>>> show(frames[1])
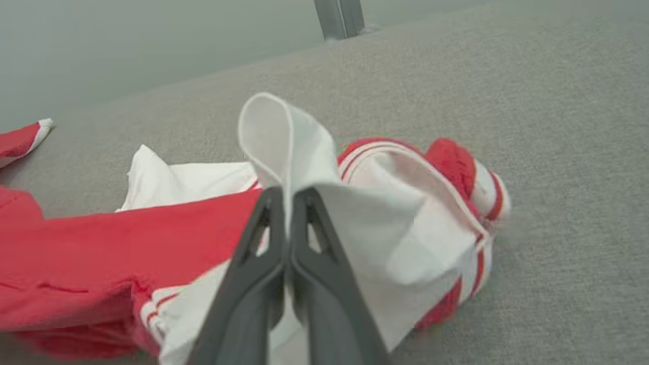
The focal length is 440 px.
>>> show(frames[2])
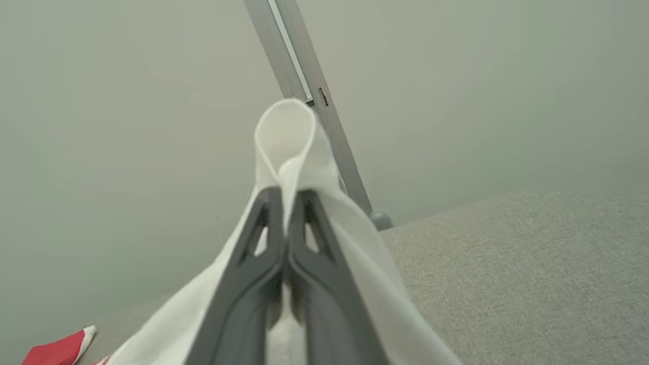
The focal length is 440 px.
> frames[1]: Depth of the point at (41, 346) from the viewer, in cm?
about 23.0 centimetres
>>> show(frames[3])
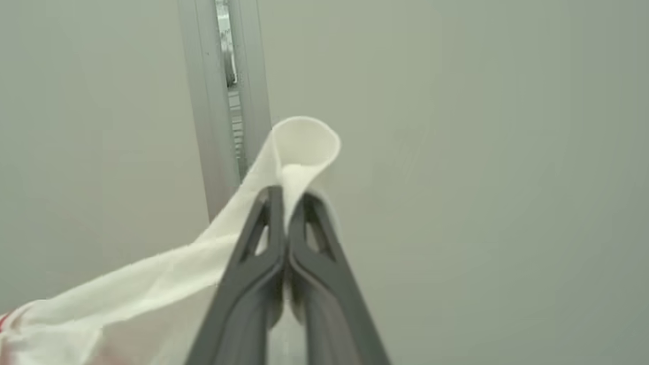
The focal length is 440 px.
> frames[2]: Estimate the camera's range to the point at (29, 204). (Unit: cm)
about 85.5 centimetres
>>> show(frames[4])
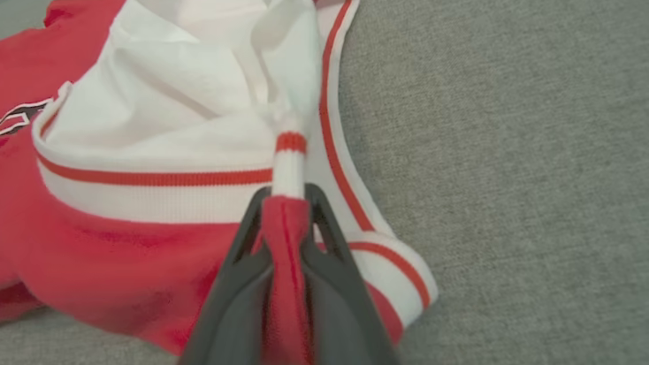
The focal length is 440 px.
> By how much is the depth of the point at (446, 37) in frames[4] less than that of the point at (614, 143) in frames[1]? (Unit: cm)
8.0 centimetres
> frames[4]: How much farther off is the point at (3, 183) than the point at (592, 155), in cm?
about 2.6 centimetres
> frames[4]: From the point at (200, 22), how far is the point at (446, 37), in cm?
about 9.9 centimetres
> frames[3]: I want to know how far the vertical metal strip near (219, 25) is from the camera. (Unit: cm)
about 45.3 centimetres
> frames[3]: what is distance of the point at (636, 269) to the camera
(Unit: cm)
about 48.6 centimetres
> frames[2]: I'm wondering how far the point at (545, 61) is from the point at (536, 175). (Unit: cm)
about 20.0 centimetres
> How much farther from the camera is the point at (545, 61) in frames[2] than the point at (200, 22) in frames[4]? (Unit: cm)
57.6 centimetres
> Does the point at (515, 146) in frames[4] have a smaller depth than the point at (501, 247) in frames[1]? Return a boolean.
true
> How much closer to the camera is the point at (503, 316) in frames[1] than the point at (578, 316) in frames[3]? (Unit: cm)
28.7 centimetres
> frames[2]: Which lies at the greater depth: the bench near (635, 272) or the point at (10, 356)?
the point at (10, 356)
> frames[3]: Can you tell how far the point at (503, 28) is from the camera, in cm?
about 45.2 centimetres
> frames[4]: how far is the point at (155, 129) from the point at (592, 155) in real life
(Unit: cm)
about 13.7 centimetres
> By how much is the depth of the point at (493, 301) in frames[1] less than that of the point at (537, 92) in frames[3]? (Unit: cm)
24.7 centimetres
